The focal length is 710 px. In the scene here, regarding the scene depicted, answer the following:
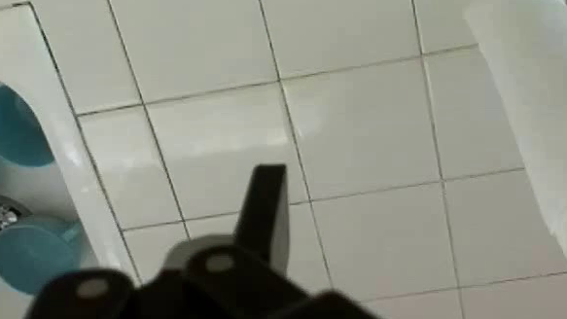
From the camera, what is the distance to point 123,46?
21.85 inches

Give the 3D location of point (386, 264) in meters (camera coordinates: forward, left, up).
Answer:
(0.625, -0.091, -0.091)

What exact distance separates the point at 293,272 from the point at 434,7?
0.27 m

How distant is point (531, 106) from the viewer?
1.125 ft

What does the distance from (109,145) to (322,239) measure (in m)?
0.19

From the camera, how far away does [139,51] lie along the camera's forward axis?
1.822 ft

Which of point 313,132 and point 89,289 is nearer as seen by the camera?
point 89,289

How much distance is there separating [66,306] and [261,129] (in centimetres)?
47.1

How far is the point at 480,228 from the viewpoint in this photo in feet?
1.97

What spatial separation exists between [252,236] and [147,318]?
0.077 ft

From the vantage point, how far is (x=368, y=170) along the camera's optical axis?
1.913ft

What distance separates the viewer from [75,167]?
0.61 m

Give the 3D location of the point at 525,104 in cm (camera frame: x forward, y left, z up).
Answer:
(35.2, -12.3, 2.8)

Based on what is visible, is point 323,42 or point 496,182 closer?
point 323,42

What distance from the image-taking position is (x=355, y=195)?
1.953ft

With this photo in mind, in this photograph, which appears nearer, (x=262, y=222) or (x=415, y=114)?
(x=262, y=222)

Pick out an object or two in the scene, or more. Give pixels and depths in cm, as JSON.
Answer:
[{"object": "sink", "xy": [4, 37], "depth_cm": 56.2}]

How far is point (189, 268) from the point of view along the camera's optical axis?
0.12 metres
